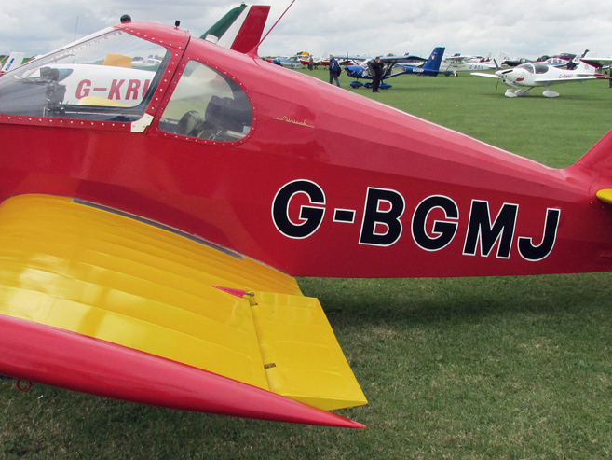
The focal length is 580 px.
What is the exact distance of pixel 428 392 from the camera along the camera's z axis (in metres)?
3.60

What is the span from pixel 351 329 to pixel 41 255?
2412 millimetres

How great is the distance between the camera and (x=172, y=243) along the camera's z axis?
350 cm

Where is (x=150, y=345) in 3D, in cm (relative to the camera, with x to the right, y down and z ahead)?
(-58, 43, 220)

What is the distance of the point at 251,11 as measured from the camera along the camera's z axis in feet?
36.2

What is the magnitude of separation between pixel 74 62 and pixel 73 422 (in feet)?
7.27

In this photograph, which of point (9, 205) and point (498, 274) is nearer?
point (9, 205)

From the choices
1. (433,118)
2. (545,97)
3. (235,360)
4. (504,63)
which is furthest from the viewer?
(504,63)

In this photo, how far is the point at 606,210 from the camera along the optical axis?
14.5 ft

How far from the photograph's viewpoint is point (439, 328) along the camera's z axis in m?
4.46

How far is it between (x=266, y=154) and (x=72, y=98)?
1.29 metres

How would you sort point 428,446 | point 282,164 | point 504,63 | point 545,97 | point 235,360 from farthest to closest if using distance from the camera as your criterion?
1. point 504,63
2. point 545,97
3. point 282,164
4. point 428,446
5. point 235,360

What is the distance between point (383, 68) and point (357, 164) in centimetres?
3353

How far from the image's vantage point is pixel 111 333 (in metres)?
2.19

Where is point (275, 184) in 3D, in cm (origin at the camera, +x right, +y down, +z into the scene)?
(-20, -30, 380)

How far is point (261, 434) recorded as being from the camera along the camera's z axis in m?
3.23

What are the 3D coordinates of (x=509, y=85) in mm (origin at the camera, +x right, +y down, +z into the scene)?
(12521, -8955, 35820)

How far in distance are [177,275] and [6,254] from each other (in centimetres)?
81

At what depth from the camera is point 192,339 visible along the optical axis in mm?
2396

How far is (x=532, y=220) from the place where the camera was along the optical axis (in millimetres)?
4239

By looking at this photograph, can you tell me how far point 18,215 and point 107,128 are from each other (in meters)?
0.76

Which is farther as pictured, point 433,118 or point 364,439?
point 433,118

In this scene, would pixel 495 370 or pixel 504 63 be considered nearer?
pixel 495 370
